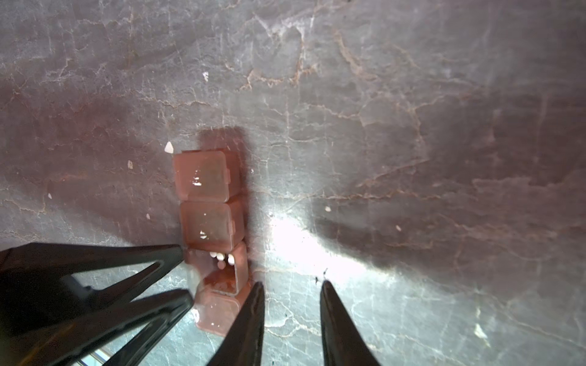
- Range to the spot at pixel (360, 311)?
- 12.5 centimetres
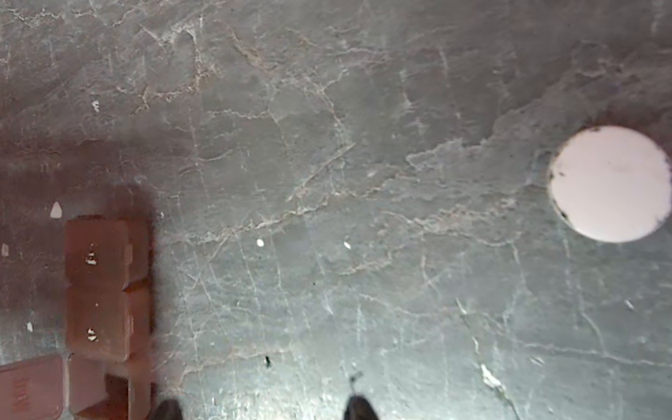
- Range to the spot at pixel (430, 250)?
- 20.4 centimetres
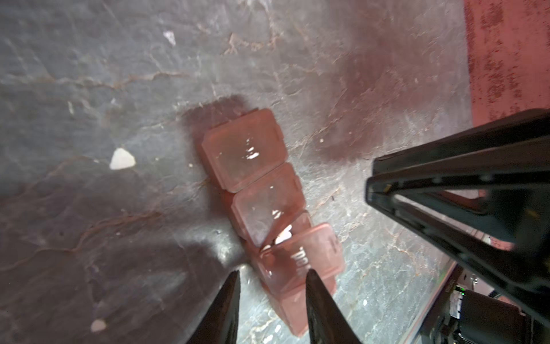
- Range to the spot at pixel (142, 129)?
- 8.8 centimetres
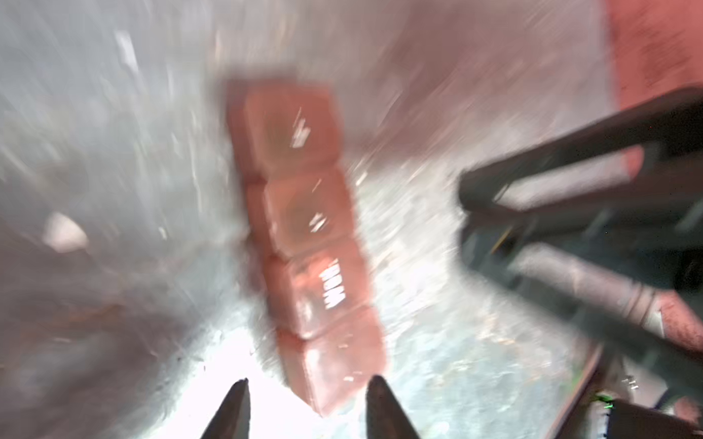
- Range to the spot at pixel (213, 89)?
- 12.7 centimetres
